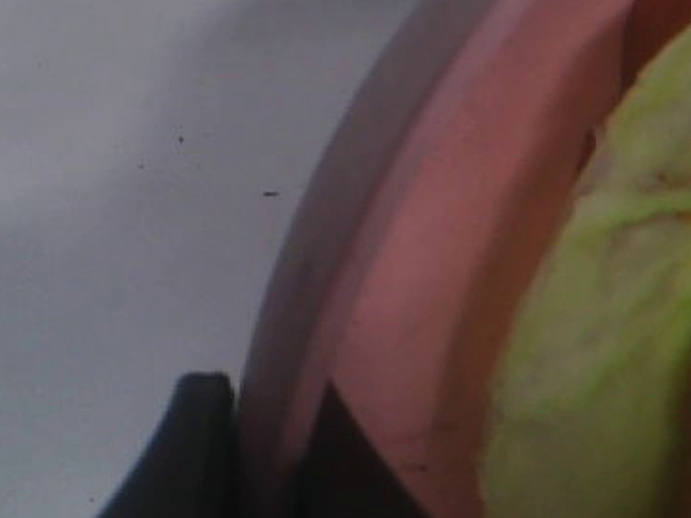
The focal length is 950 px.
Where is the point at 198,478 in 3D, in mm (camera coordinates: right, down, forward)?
(-14, 21, 90)

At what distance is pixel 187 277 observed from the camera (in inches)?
9.90

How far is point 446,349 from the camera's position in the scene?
12.7 centimetres

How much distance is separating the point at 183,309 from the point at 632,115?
0.518 feet

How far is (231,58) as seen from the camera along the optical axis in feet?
0.766

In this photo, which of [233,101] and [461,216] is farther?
[233,101]

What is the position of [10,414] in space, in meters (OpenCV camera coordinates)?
(-0.086, 0.040, 0.242)

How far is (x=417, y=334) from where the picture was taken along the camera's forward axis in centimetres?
12.5

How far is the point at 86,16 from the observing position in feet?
0.696

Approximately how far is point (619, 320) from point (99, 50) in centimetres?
14.0

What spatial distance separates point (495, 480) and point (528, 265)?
1.16 inches

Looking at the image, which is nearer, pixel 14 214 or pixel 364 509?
pixel 364 509

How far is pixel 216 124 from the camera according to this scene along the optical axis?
0.238m

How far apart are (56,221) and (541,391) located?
0.140m

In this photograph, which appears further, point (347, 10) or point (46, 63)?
point (347, 10)

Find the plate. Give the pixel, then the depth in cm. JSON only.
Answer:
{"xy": [436, 233], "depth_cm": 12.0}

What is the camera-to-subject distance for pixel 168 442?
9.6 centimetres

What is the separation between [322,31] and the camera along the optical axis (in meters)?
0.243
